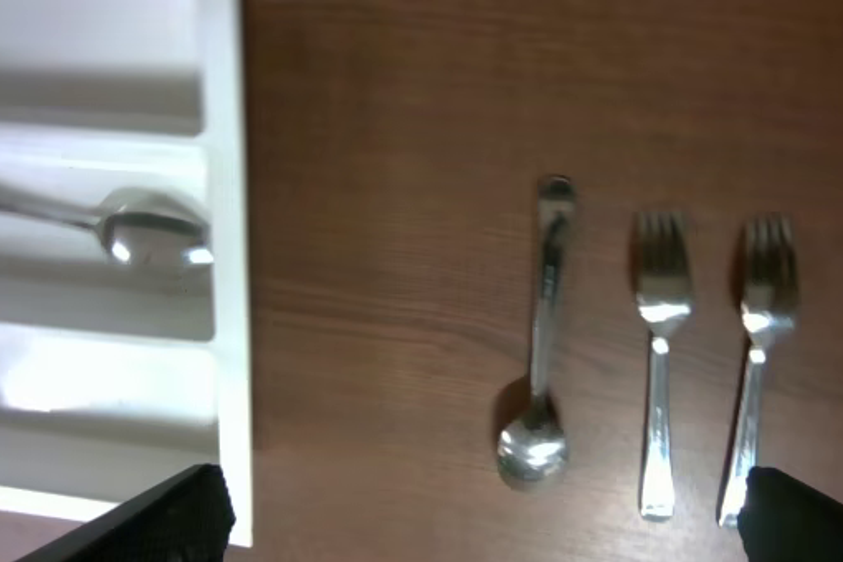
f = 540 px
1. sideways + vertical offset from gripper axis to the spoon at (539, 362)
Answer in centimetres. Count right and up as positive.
(3.4, -9.5)
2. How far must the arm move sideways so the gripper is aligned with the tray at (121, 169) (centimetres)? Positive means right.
-20.6
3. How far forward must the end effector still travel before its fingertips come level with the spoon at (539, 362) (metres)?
0.198
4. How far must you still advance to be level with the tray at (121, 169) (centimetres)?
23.2
